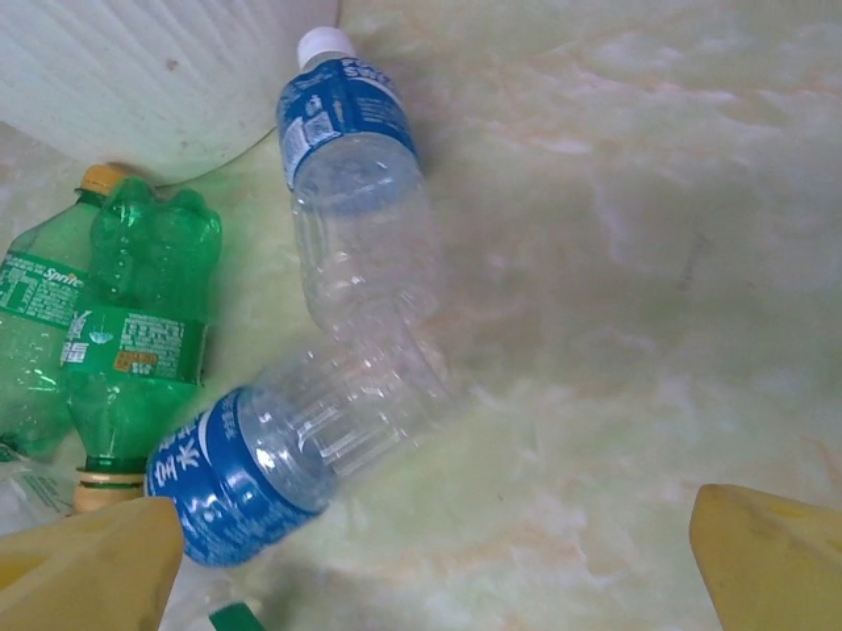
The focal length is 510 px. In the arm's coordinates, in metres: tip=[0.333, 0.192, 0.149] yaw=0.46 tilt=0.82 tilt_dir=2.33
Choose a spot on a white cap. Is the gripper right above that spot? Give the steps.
White cap: pixel (320, 40)
Going straight down, the gripper lands at: (530, 506)
Error right in the picture ~ -0.080 m
Error up in the picture ~ 0.226 m
Picture right, in the arm's axes = (cos(yaw), sin(yaw)) = (cos(0.46), sin(0.46)) = (0.896, 0.444)
Picture up, in the arm's axes = (-sin(yaw), cos(yaw)) = (-0.444, 0.896)
Move = error right * picture right + error up * picture up = -0.080 * (0.896, 0.444) + 0.226 * (-0.444, 0.896) = (-0.172, 0.167) m
Goal = tip + move = (0.333, 0.192) + (-0.172, 0.167) = (0.161, 0.359) m
Distance to move = sqrt((-0.172)**2 + 0.167**2) = 0.240 m
Lined up (within 0.02 m)? 0.240 >= 0.02, so no
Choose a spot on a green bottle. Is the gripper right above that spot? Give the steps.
Green bottle: pixel (42, 276)
Going straight down, the gripper lands at: (530, 506)
Error right in the picture ~ -0.225 m
Error up in the picture ~ 0.111 m
Picture right, in the arm's axes = (cos(yaw), sin(yaw)) = (cos(0.46), sin(0.46)) = (0.896, 0.444)
Picture up, in the arm's axes = (-sin(yaw), cos(yaw)) = (-0.444, 0.896)
Move = error right * picture right + error up * picture up = -0.225 * (0.896, 0.444) + 0.111 * (-0.444, 0.896) = (-0.251, 0.000) m
Goal = tip + move = (0.333, 0.192) + (-0.251, 0.000) = (0.082, 0.192) m
Distance to move = sqrt((-0.251)**2 + 0.000**2) = 0.251 m
Lined up (within 0.02 m)? 0.251 >= 0.02, so no
